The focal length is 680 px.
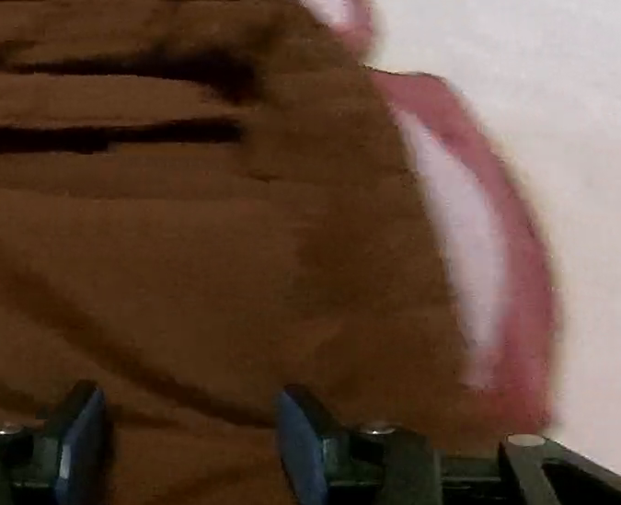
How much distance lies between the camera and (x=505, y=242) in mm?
212

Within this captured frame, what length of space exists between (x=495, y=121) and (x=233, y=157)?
131 mm

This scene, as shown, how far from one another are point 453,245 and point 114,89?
12.5 cm

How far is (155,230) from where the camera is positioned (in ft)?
0.596

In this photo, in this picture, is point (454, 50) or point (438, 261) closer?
point (438, 261)

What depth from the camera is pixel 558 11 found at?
398 millimetres

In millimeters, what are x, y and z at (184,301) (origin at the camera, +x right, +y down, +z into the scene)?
(-31, 12, 168)

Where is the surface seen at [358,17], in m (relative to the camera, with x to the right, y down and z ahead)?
(0.028, -0.126, 0.355)

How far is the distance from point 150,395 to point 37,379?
0.027m

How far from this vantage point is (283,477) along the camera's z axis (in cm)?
12.8

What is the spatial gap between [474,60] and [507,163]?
3.48 inches

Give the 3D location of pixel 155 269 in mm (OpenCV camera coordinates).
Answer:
(-40, 5, 173)

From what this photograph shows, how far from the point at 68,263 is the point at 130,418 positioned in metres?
0.049

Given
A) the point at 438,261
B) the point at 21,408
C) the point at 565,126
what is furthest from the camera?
the point at 565,126

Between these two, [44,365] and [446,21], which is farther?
[446,21]

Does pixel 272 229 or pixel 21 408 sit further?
pixel 272 229

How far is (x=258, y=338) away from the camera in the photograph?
0.164 m

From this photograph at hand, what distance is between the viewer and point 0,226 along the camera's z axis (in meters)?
0.176

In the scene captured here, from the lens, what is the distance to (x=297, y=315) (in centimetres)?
17.0

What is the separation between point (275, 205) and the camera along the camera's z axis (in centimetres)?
19.6

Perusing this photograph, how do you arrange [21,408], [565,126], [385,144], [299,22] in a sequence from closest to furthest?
1. [21,408]
2. [385,144]
3. [299,22]
4. [565,126]

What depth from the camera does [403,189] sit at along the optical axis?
0.185 m

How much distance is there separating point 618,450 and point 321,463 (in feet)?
0.364
